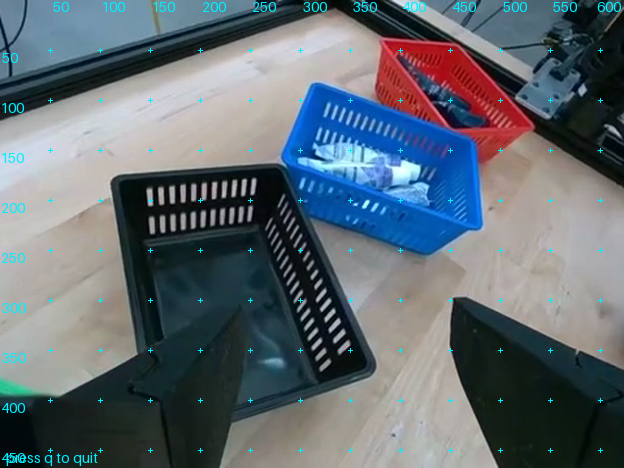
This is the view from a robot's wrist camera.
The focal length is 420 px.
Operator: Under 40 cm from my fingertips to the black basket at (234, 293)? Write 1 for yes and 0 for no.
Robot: 1
